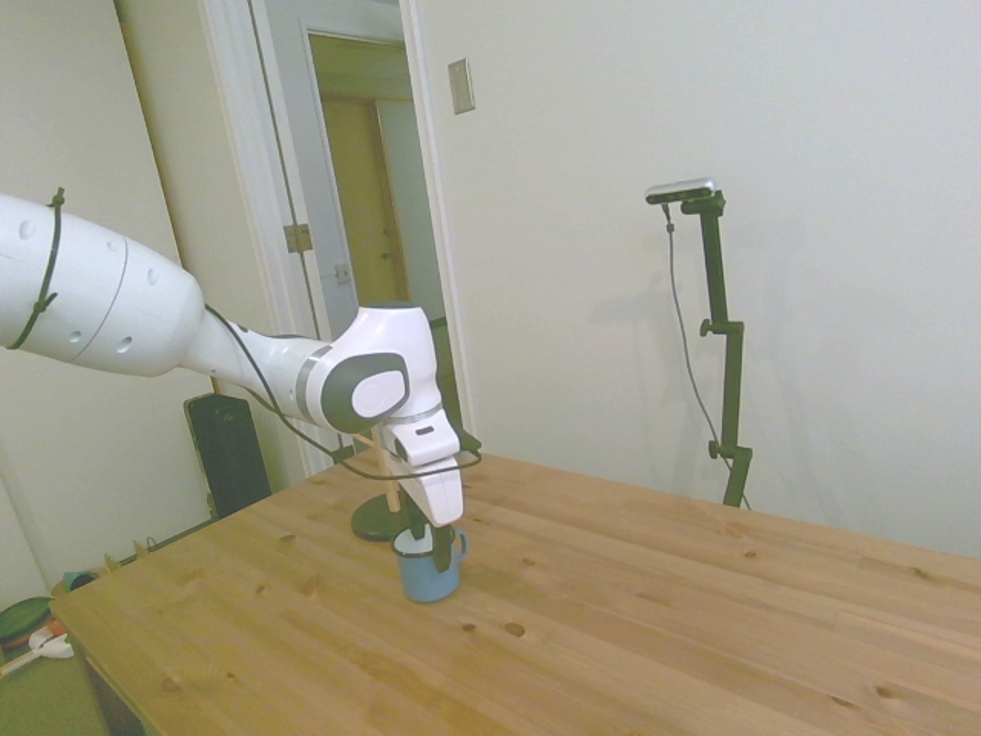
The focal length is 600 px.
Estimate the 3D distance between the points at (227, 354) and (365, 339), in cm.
14.4
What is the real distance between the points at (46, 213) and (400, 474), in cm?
48.8
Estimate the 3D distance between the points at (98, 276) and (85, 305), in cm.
2.3
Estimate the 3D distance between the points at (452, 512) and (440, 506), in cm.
1.8
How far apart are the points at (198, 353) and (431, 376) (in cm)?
25.0
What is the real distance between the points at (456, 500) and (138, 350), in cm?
36.8
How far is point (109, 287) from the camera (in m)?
0.44
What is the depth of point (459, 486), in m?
0.70
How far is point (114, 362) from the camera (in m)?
0.47
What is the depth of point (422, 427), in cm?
71.4
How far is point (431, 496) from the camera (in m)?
0.69
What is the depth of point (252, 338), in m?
0.67
